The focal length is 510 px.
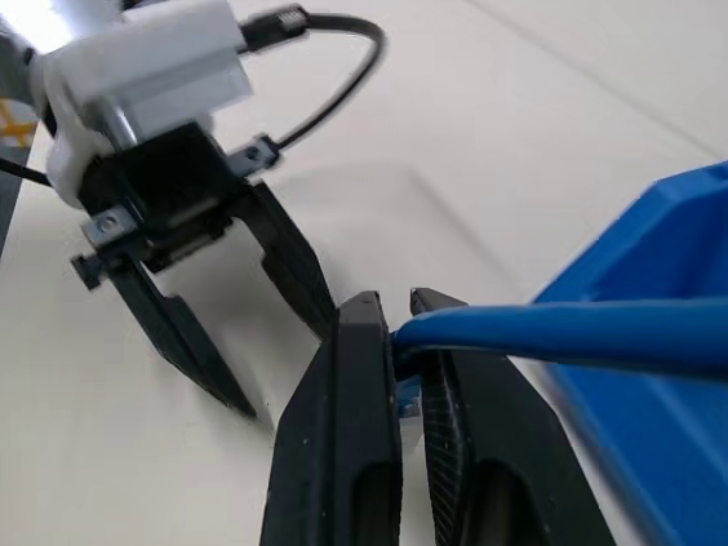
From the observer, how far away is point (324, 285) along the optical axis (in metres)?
0.196

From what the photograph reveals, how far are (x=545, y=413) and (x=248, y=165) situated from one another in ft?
0.488

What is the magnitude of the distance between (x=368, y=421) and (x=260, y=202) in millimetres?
145

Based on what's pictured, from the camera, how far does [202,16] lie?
0.133 metres

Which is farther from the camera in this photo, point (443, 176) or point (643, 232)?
point (443, 176)

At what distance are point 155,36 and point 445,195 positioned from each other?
0.184 meters

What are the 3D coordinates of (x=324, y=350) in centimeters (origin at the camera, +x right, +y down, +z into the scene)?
(-0.6, 1.1, 7.5)

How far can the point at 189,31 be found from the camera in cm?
13.3

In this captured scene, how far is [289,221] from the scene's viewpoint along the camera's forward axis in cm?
19.7

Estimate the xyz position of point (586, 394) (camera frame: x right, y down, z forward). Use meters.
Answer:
(0.068, 0.038, 0.160)

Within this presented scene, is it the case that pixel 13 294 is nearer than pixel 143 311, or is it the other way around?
pixel 143 311

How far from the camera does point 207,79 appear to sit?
0.141 meters

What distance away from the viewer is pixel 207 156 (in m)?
0.170

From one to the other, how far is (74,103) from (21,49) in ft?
0.241

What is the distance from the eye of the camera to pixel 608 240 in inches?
6.55

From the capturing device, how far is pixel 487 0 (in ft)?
1.522

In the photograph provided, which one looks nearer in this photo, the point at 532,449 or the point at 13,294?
the point at 532,449

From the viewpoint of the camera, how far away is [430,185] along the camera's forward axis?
0.948 ft

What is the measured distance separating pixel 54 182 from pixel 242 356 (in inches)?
3.97

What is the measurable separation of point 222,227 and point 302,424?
14.8cm

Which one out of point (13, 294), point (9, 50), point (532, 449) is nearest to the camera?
point (532, 449)

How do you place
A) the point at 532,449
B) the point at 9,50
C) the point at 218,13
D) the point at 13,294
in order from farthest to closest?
the point at 13,294
the point at 9,50
the point at 218,13
the point at 532,449

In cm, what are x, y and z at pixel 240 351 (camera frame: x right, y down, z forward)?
(-5.4, 3.5, 22.1)
